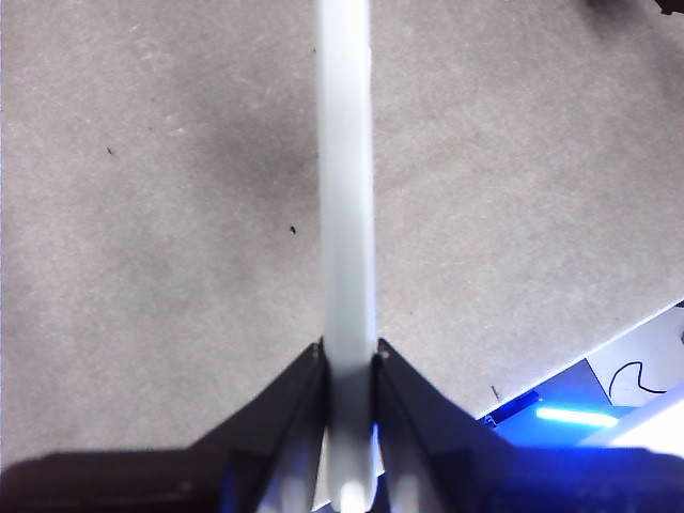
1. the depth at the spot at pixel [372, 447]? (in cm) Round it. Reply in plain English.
The spot at pixel [372, 447] lies at roughly 12 centimeters from the camera.
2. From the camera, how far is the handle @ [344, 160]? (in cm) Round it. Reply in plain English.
From the viewpoint of this photo, the handle @ [344, 160] is 11 centimeters away.
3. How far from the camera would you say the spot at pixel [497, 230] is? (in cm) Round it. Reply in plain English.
In camera coordinates, the spot at pixel [497, 230] has a depth of 31 centimeters.
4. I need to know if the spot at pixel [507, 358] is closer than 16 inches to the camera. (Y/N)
Y
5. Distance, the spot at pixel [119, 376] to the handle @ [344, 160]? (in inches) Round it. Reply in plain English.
The segment joining the spot at pixel [119, 376] and the handle @ [344, 160] has a length of 9 inches.
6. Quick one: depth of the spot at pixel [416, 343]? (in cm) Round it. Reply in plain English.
In this image, the depth of the spot at pixel [416, 343] is roughly 30 centimeters.
